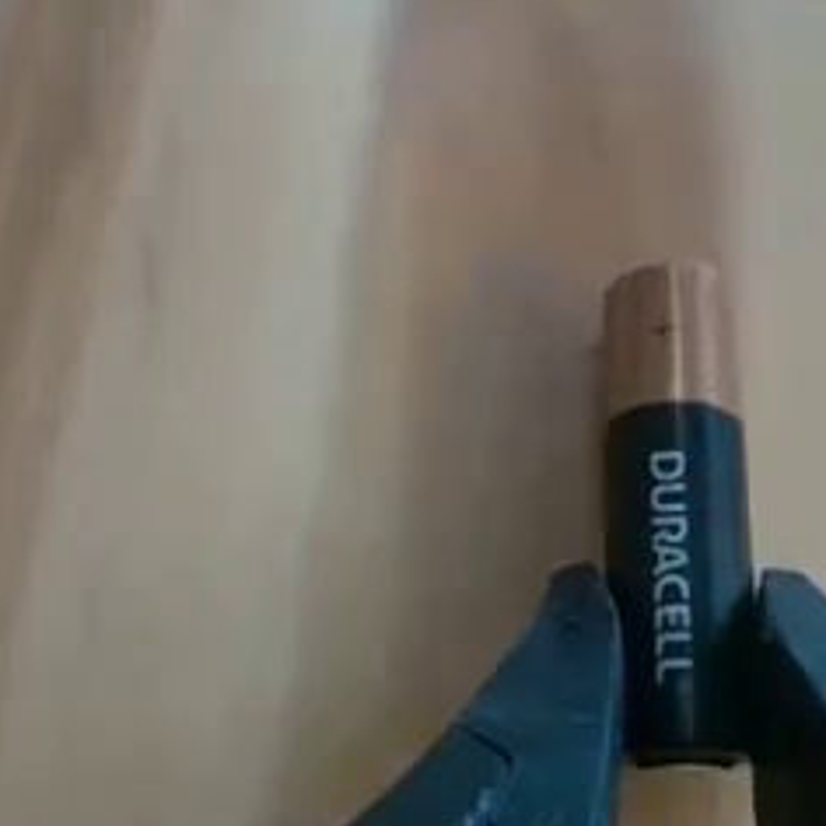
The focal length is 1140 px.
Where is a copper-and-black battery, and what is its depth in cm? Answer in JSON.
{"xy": [673, 456], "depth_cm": 10.2}
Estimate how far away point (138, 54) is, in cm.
12.5
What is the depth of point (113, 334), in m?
0.115
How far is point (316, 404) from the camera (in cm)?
11.6
